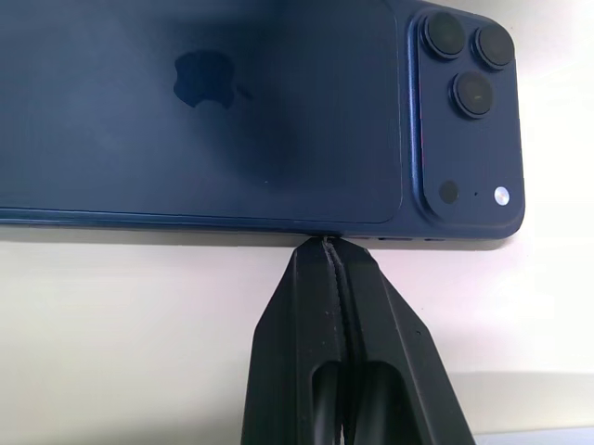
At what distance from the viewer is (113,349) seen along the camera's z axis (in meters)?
0.087

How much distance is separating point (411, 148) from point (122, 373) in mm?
93

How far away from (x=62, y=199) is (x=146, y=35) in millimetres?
43

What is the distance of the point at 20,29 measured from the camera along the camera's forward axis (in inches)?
3.23

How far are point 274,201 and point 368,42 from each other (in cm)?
5.4

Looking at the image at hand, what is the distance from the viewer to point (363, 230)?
9.4cm

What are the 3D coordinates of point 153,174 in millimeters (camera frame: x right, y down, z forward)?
(-31, -11, 82)

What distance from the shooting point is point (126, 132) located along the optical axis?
0.271ft

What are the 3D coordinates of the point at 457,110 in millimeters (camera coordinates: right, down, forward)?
(48, -32, 106)

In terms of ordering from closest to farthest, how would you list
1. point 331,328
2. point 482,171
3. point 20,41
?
point 331,328, point 20,41, point 482,171

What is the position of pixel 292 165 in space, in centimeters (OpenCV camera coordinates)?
(0.0, -1.4, 9.0)

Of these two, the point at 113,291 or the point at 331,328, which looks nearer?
the point at 331,328

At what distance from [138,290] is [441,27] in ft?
0.363

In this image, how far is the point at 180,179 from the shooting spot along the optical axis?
8.3 cm

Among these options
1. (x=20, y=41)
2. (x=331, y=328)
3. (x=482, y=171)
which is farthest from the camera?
(x=482, y=171)

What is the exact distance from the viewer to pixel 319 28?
0.320ft

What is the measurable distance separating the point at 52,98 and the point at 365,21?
0.270 ft

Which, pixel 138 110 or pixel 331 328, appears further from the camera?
pixel 138 110

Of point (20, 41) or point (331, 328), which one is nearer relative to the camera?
point (331, 328)

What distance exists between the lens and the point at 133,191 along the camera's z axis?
0.265 feet

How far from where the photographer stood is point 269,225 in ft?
0.284

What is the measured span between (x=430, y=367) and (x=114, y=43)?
9.5 centimetres

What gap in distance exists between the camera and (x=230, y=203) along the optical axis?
8.5 cm
